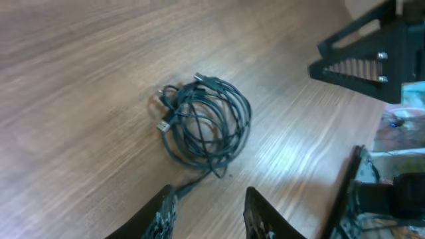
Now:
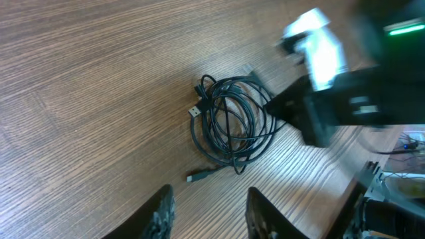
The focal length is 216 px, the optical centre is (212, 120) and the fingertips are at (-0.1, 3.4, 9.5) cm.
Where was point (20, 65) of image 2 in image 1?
out of view
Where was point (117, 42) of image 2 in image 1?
[86, 68]
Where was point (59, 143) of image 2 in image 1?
[36, 177]
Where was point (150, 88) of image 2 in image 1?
[125, 108]
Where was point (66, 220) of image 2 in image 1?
out of view
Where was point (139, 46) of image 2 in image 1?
[108, 69]
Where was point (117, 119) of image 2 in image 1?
[94, 143]
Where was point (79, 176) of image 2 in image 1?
[62, 207]
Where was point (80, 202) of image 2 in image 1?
[65, 233]
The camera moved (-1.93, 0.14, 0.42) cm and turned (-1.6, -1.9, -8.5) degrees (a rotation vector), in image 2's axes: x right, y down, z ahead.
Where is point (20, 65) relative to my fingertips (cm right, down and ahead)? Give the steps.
In image 1: out of view, so can't triangulate
Depth ≈ 20.6 cm
Right of the camera ≈ -18.6 cm
Down from the camera ≈ -5.3 cm
From the fingertips = (right, down, depth) - fingertips = (-18.6, -5.3, 20.6) - (-0.1, 3.4, 9.5) = (-18.5, -8.7, 11.1) cm
Between the fingers? no
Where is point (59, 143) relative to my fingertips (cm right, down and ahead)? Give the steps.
In image 1: (36, 177)
Lens distortion: small
With the camera's turn undone = (36, 177) rotated by (1.6, 1.9, 8.5) degrees = (43, 144)
Parallax in x = 43 - 59 = -16 px
Pixels from centre = 43 - 212 = -169 px
Depth = (focal length × move right - pixels from centre × move ahead) / parallax = (216 × (-1.93) - (-169) × 0.42) / (-16) = (-416.88 - (-70.98)) / (-16) = -345.9 / (-16) = 21.6 cm
Right of the camera ≈ -15.5 cm
Down from the camera ≈ 2.4 cm
From the fingertips = (right, down, depth) - fingertips = (-15.5, 2.4, 21.6) - (-0.1, 3.4, 9.5) = (-15.4, -1.0, 12.1) cm
Between the fingers? no
